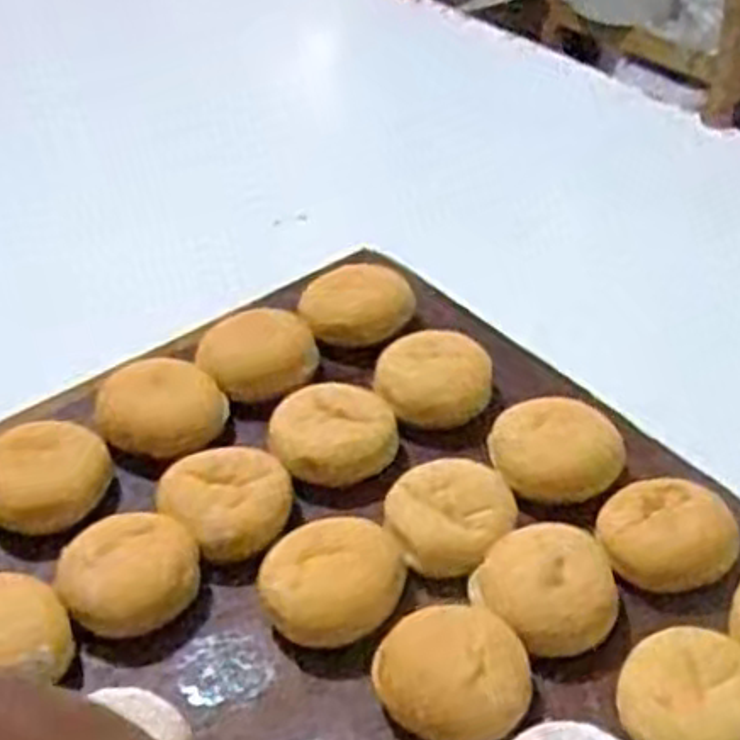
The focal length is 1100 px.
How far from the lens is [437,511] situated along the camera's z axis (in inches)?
28.38

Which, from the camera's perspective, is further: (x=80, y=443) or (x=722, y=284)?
(x=722, y=284)

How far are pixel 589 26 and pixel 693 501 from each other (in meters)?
2.031

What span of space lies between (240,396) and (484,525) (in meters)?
0.239

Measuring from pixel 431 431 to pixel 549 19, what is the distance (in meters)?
1.984

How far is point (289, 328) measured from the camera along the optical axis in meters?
0.869

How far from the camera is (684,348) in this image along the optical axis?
1.195 m

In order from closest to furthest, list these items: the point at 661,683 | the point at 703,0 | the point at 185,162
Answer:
the point at 661,683 < the point at 185,162 < the point at 703,0

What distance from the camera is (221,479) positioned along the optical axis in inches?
29.20

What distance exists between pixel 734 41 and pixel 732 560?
6.570ft

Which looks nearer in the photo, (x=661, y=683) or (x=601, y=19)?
(x=661, y=683)

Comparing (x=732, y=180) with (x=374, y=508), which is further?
(x=732, y=180)

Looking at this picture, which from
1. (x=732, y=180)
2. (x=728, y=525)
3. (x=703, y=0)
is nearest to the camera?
(x=728, y=525)

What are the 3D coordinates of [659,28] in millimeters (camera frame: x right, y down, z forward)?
(648, -764, 2479)

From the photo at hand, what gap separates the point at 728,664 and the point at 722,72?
2091 millimetres

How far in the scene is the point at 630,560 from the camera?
0.692 metres

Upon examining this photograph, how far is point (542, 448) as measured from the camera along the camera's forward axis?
0.747 m

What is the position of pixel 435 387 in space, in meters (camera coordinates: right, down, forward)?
(0.049, 0.013, 0.826)

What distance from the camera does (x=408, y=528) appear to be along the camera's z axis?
0.722 m

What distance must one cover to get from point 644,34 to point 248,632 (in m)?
2.133

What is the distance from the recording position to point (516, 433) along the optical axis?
75.6cm

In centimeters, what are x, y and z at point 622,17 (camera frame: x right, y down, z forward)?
(56.5, -78.8, 248.8)

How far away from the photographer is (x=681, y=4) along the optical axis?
7.871 ft
